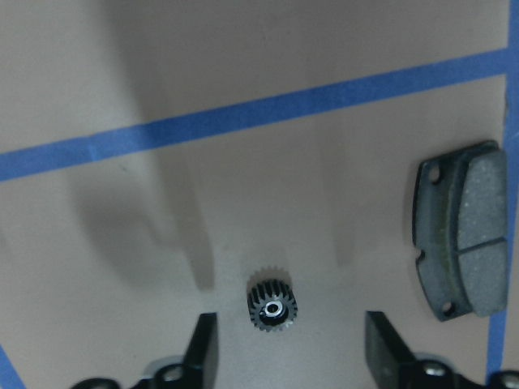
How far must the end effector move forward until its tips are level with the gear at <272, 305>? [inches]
0.5

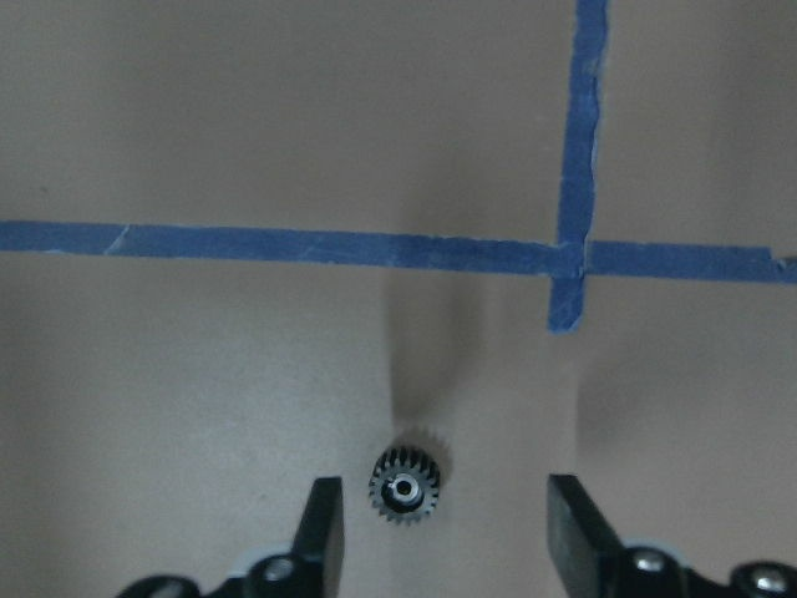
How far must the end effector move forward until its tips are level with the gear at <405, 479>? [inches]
0.8

